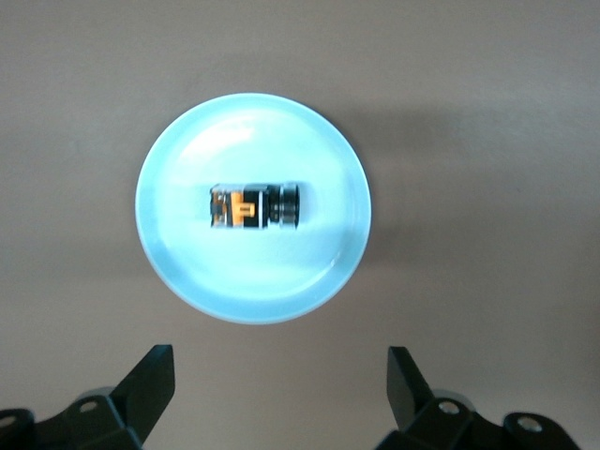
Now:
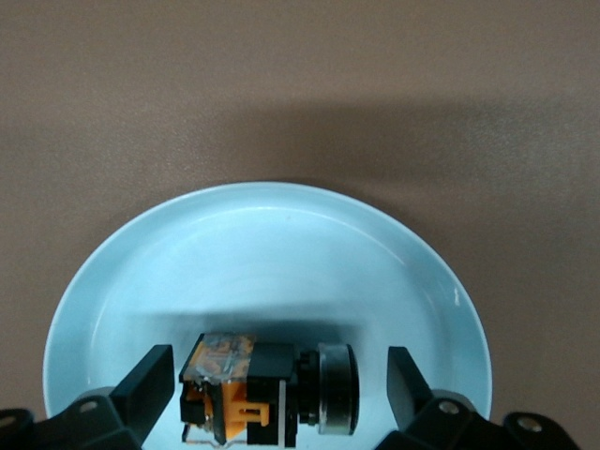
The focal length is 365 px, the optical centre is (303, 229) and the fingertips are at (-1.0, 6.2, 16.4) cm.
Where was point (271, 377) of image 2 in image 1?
[255, 191]
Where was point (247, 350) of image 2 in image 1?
[243, 183]
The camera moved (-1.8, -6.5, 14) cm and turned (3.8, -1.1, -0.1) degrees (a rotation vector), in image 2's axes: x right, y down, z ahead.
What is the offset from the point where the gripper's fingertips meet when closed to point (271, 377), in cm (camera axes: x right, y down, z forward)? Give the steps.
In image 1: (255, 191)
Lens distortion: small
Without the rotation = (255, 191) rotated by (-3.8, 1.1, 0.1) degrees = (262, 215)
Parallax in y = 215 − 377 = -162 px
Pixels from centre = 215 − 229 = -14 px
Depth = (focal length × move down − pixels from centre × move ahead) ÷ parallax = (365 × (-6.5) − (-14) × 14) ÷ (-162) = (-2372.5 − (-196)) ÷ (-162) = -2176.5 ÷ (-162) = 13.4 cm
Right of the camera = (x − centre x) × depth ÷ focal length = (271 − 303) × 13.4 ÷ 365 = -1.2 cm
Down from the camera = (y − centre y) × depth ÷ focal length = (377 − 229) × 13.4 ÷ 365 = 5.4 cm
From the fingertips = (right, down, depth) − fingertips = (-1.2, 5.4, 13.4) − (-1.0, 6.2, 16.4) = (-0.2, -0.8, -3.0) cm
Would closing now pinch that exact spot? maybe
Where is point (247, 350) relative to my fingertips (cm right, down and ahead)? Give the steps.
In image 1: (243, 183)
Lens distortion: small
Without the rotation = (243, 183) rotated by (-3.8, 1.1, 0.1) degrees = (251, 207)
Parallax in y = 207 − 350 = -143 px
Pixels from centre = 207 − 229 = -22 px
Depth = (focal length × move down − pixels from centre × move ahead) ÷ parallax = (365 × (-6.5) − (-22) × 14) ÷ (-143) = (-2372.5 − (-308)) ÷ (-143) = -2064.5 ÷ (-143) = 14.4 cm
Right of the camera = (x − centre x) × depth ÷ focal length = (247 − 303) × 14.4 ÷ 365 = -2.2 cm
Down from the camera = (y − centre y) × depth ÷ focal length = (350 − 229) × 14.4 ÷ 365 = 4.8 cm
From the fingertips = (right, down, depth) − fingertips = (-2.2, 4.8, 14.4) − (-1.0, 6.2, 16.4) = (-1.2, -1.4, -2.0) cm
Would closing now pinch that exact spot? maybe
